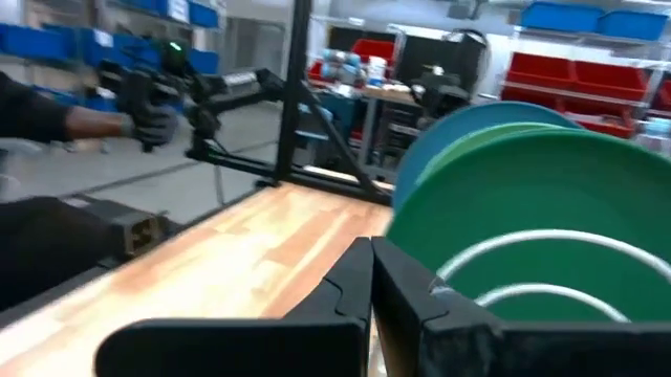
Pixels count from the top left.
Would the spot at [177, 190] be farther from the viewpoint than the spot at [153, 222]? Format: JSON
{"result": true}
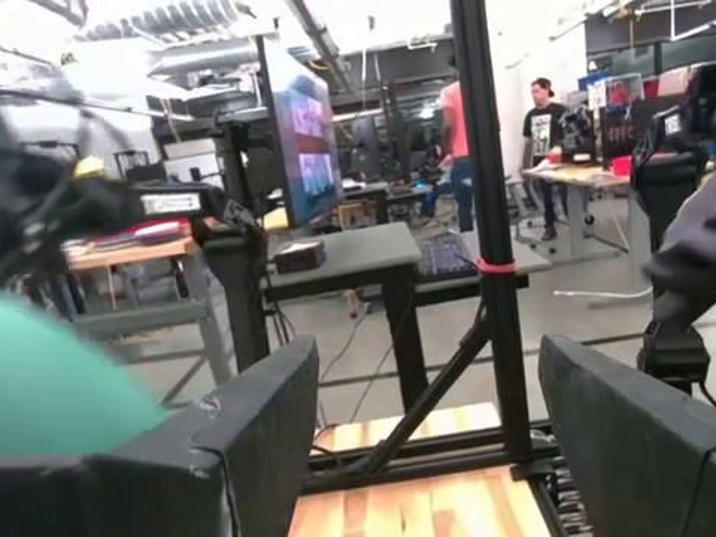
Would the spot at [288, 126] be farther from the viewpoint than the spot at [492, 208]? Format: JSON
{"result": true}
